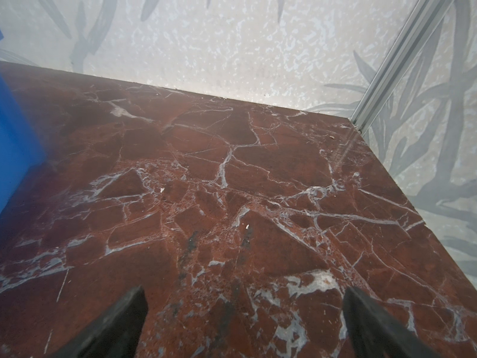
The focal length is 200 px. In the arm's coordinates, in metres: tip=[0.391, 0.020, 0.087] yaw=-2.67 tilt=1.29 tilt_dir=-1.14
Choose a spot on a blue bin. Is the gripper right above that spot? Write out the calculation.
Blue bin: pixel (14, 157)
Spot straight below the gripper: (224, 336)
Gap right in the image: about -0.212 m
Gap up in the image: about 0.122 m
Image right, in the arm's axes = (cos(yaw), sin(yaw)) = (cos(-2.67), sin(-2.67)) = (-0.891, -0.454)
Image up, in the arm's axes = (-sin(yaw), cos(yaw)) = (0.454, -0.891)
Move = gap right * image right + gap up * image up = -0.212 * (-0.891, -0.454) + 0.122 * (0.454, -0.891) = (0.244, -0.012) m
Goal = tip + move = (0.391, 0.020) + (0.244, -0.012) = (0.635, 0.008) m
Distance to move = sqrt(0.244^2 + (-0.012)^2) = 0.244 m
Lined up (within 0.02 m)? 0.244 >= 0.02, so no
